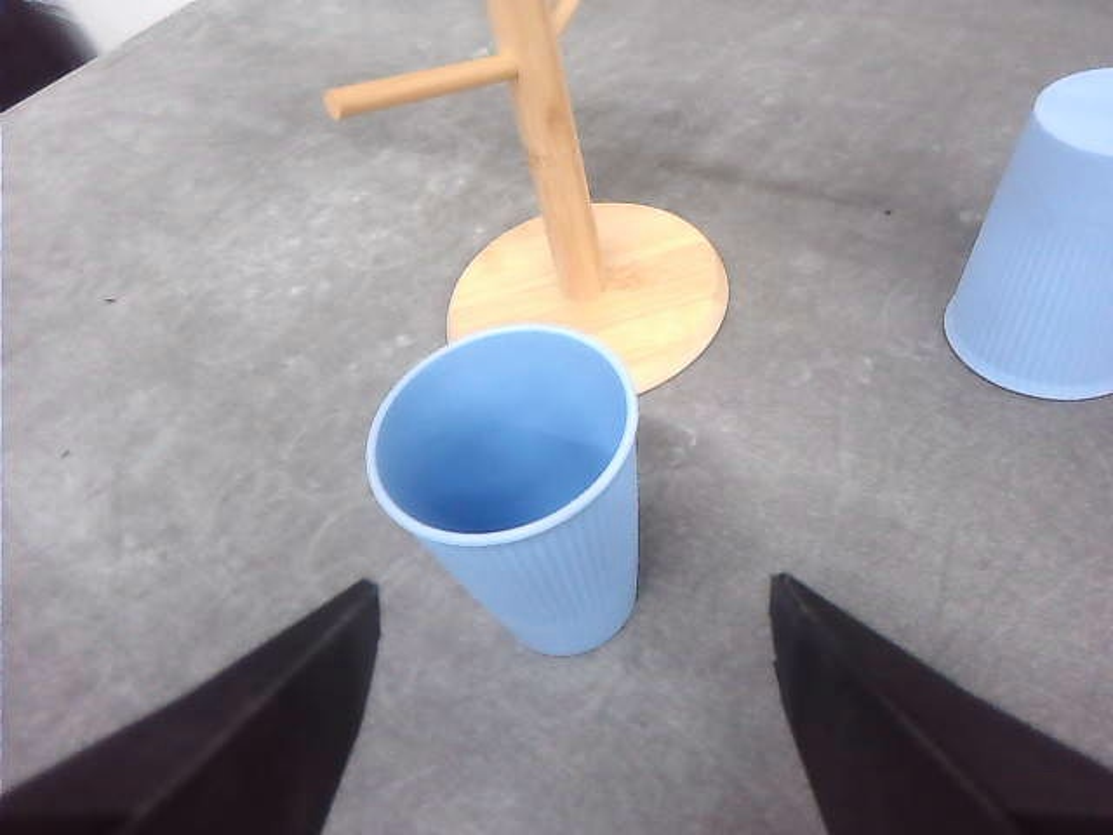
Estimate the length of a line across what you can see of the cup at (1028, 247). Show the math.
Actual size ~ 11.1 cm
Edges: (1028, 120), (1028, 394)
Size in the image = 394 - 120 = 274 px
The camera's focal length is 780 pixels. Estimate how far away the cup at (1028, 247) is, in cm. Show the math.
Distance = focal length * actual size / size in the image = 780 * 11.1 / 274 = 31.6 cm
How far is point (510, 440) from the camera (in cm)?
29.1
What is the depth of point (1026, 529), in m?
0.297
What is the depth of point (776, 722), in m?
0.269
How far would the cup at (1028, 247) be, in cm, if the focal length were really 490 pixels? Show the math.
Distance = focal length * actual size / size in the image = 490 * 11.1 / 274 = 19.9 cm
